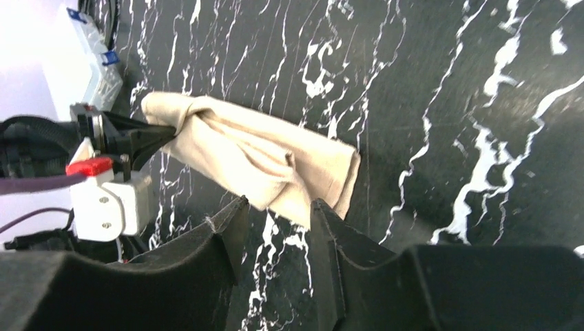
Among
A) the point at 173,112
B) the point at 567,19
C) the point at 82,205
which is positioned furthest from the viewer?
the point at 173,112

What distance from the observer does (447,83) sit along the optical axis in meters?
0.172

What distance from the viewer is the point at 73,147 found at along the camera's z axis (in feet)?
0.792

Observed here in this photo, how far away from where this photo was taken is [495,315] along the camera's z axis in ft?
0.096

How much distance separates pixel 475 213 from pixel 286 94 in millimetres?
163

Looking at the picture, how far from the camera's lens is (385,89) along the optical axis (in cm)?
19.6

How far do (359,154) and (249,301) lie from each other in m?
0.196

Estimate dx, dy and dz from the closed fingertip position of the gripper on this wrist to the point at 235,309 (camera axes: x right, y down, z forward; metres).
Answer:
(-0.012, 0.032, -0.044)

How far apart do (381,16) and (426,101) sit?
6.5 cm

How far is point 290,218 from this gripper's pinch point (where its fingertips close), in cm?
9.4

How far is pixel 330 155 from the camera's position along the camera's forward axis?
0.218 m

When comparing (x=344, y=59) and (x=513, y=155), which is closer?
(x=513, y=155)

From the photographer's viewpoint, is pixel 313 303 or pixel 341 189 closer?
pixel 341 189

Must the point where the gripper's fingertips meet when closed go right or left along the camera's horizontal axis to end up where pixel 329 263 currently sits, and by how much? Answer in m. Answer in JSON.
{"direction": "right", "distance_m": 0.017}

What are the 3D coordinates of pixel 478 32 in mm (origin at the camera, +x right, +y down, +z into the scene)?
(100, -73, 159)

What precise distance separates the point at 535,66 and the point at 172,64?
358mm

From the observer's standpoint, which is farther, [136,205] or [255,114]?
[255,114]

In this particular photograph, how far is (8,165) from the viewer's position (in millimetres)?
218

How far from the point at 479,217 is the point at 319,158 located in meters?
0.109

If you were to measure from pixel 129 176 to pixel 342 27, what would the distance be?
0.604ft

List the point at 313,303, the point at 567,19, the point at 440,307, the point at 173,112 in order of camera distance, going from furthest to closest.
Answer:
the point at 173,112 → the point at 313,303 → the point at 567,19 → the point at 440,307

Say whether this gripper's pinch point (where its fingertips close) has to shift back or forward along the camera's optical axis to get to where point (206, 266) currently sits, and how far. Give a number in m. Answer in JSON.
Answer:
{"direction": "back", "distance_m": 0.078}

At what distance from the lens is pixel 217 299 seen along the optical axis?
81 millimetres

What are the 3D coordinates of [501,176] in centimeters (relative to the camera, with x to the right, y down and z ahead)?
(11.1, 0.4, 15.8)

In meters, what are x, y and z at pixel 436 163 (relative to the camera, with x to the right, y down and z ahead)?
(0.087, -0.003, 0.179)

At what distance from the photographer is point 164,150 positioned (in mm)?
379

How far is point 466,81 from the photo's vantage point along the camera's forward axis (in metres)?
0.165
